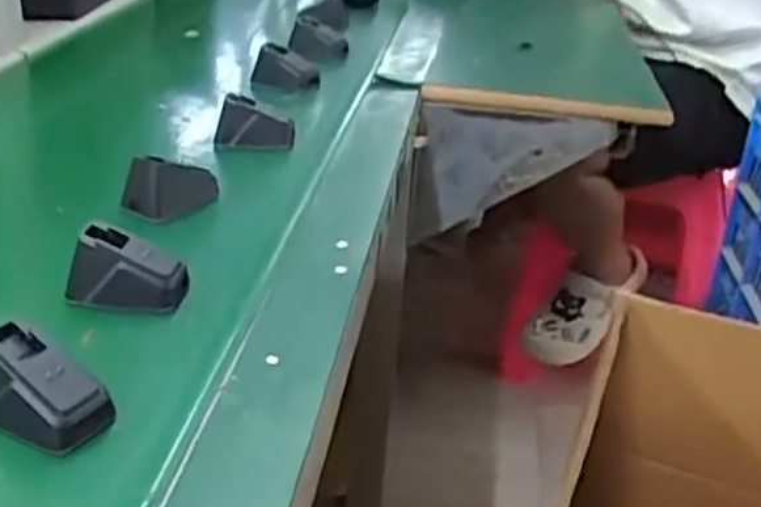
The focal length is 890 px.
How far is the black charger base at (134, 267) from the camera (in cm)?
52.9
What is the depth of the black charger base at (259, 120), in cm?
78.0
